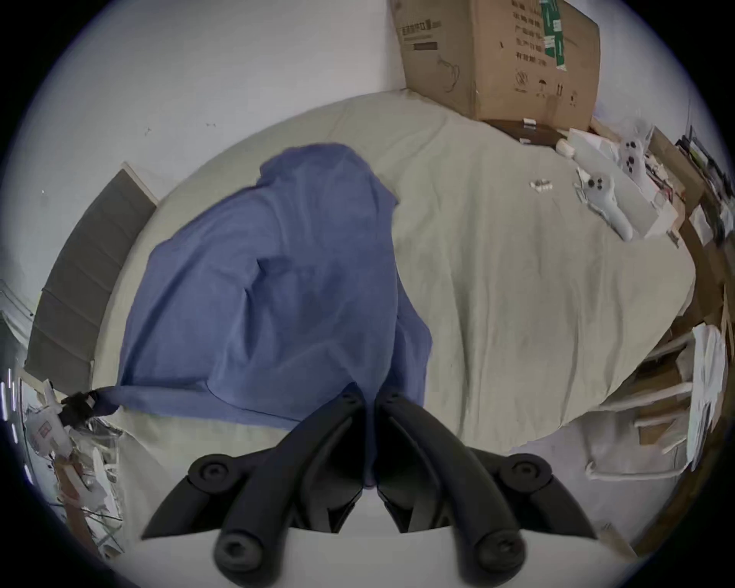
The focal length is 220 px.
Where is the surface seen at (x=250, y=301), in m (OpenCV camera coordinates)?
(-0.125, 0.007, 0.211)

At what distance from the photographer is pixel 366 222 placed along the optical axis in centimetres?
24.7

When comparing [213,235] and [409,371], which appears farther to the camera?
[213,235]

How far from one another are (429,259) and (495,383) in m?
0.14

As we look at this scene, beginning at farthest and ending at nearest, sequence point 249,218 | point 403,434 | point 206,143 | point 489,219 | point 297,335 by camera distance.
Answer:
point 206,143
point 249,218
point 489,219
point 297,335
point 403,434

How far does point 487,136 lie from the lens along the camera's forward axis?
1.108 feet

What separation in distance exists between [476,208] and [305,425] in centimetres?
28.1

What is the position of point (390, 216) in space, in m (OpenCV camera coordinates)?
(0.028, -0.094, 0.253)

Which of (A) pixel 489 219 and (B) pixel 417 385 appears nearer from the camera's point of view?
(B) pixel 417 385

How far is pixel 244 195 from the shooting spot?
0.35 metres

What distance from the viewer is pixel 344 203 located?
0.27 meters

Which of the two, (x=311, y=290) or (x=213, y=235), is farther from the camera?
(x=213, y=235)

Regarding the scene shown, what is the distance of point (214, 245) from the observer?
0.29 meters

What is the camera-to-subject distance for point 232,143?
759 mm

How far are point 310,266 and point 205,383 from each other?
179 mm

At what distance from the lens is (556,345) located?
0.486 feet

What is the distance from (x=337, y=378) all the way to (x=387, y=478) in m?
0.09

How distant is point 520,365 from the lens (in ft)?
0.49

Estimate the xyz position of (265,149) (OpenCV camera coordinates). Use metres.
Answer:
(-0.317, -0.449, 0.529)

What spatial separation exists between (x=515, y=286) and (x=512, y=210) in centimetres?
11.7

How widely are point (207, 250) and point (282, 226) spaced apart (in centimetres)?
14.8

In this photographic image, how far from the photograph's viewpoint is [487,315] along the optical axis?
17.8 cm

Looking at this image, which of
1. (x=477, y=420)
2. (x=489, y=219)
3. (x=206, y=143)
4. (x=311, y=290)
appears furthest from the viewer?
(x=206, y=143)
